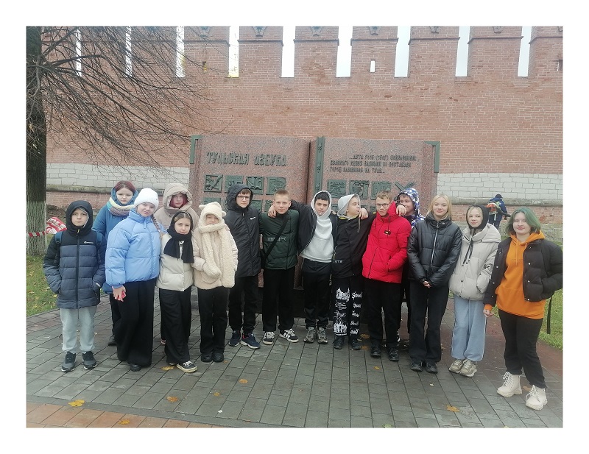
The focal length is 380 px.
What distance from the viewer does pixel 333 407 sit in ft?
10.2

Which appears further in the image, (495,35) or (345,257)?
(495,35)

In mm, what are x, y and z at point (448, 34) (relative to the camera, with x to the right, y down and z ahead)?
(4576, -5701, 11242)

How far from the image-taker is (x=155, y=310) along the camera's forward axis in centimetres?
570

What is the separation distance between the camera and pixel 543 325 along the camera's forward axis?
571 centimetres

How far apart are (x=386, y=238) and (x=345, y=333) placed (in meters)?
1.23

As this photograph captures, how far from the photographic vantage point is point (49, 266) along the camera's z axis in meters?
3.46

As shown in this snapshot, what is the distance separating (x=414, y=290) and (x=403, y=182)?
2.07 meters

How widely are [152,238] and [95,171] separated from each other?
1158cm

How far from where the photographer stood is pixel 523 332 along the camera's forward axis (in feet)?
10.7

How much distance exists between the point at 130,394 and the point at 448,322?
448 centimetres

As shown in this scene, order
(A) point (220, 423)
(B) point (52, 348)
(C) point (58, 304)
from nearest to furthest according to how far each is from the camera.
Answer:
(A) point (220, 423) → (C) point (58, 304) → (B) point (52, 348)

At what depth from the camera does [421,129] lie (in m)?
11.9

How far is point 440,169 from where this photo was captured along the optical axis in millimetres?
11953

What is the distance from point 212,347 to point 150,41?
680 centimetres

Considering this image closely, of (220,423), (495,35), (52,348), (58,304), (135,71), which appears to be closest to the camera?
(220,423)

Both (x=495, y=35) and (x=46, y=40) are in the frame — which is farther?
(x=495, y=35)

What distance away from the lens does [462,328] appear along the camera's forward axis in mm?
3785

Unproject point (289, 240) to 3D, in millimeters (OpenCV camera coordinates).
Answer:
(-54, 149, 4246)

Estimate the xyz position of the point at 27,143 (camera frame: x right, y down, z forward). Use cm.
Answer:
(-532, -167, 755)

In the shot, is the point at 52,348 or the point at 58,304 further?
the point at 52,348

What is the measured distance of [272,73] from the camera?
12070 mm

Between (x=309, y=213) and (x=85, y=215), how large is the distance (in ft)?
7.31
